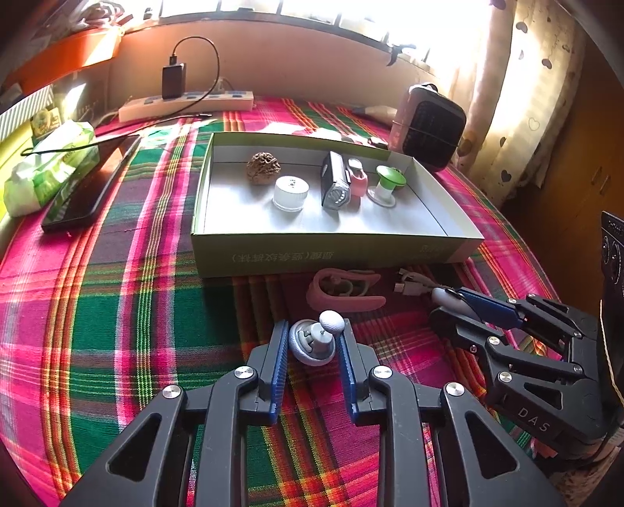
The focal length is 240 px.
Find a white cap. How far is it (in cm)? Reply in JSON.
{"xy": [290, 192], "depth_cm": 17.8}
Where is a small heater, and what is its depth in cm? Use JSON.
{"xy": [431, 127], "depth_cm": 28.4}
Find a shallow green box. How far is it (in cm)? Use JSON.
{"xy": [332, 256], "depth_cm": 14.7}
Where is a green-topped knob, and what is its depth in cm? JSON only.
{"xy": [387, 183], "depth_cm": 21.8}
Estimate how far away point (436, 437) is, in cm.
5.6
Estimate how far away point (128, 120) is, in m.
0.271
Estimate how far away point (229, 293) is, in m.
0.136
